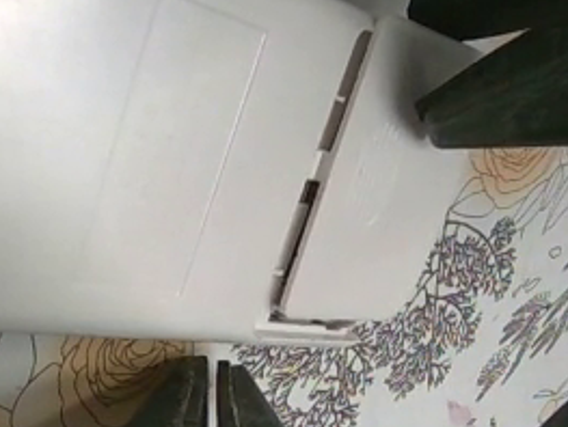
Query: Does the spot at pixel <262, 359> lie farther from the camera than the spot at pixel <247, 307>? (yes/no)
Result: Yes.
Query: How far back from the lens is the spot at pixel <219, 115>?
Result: Roughly 111 millimeters.
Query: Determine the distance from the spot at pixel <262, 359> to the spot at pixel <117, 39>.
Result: Roughly 80 millimeters.
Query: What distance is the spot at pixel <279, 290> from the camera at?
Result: Roughly 131 millimeters.
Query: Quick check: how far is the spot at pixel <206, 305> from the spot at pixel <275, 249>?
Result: Roughly 14 millimeters.
